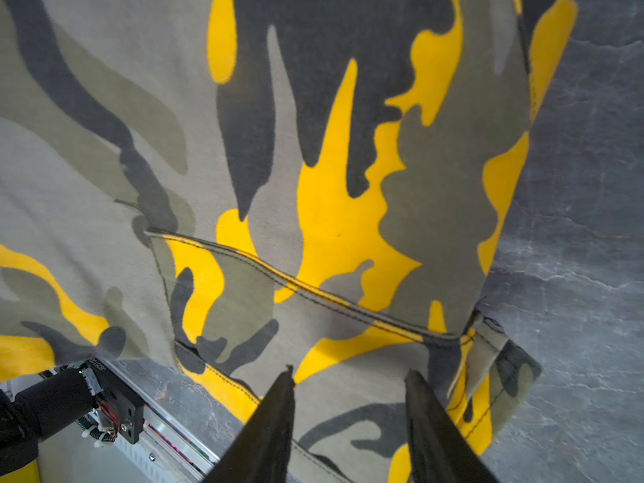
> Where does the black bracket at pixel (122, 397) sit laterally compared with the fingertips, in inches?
11.1 in left
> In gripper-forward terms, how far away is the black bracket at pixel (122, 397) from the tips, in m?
0.158 m
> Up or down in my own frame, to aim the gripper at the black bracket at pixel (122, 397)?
down
